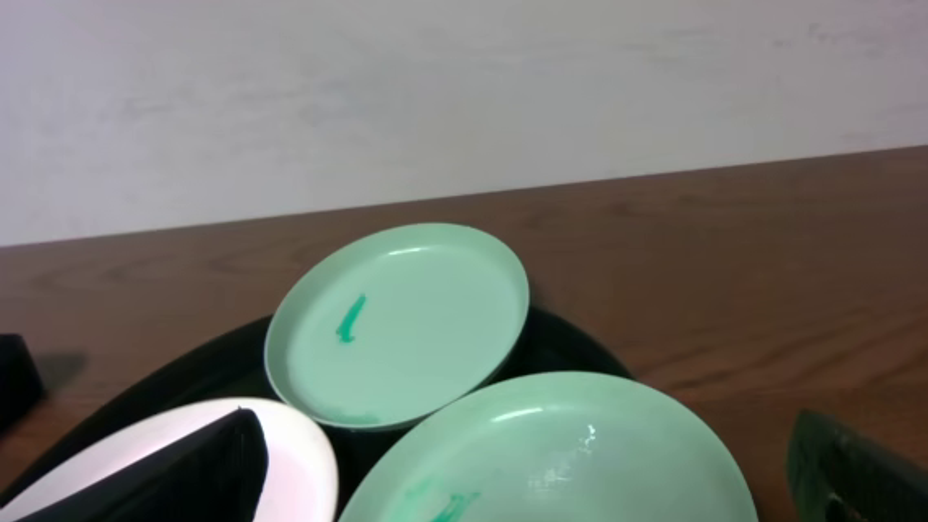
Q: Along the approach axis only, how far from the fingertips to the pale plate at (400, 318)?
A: Looks like 26.6 centimeters.
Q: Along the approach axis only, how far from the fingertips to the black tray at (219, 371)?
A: Looks like 23.6 centimeters.
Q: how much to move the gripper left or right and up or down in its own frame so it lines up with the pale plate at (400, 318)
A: In the end effector's frame, pointing the fingers straight at the pale plate at (400, 318) calls for a shift of 8.8 centimeters to the left and 12.9 centimeters down.
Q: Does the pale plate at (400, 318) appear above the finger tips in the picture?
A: Yes.
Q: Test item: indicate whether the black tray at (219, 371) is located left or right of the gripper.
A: Confirmed: left.
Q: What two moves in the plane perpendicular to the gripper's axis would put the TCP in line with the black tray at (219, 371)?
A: You'd move 21.4 centimeters to the left and 15.6 centimeters down.
